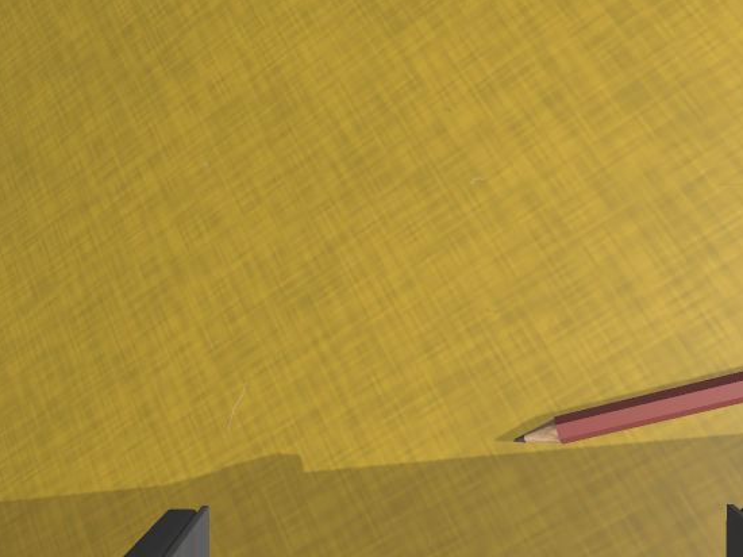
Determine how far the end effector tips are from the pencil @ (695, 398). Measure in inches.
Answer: 4.4 in
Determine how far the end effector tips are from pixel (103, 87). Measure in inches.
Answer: 11.0 in
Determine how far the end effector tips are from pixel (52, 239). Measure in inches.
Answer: 10.5 in
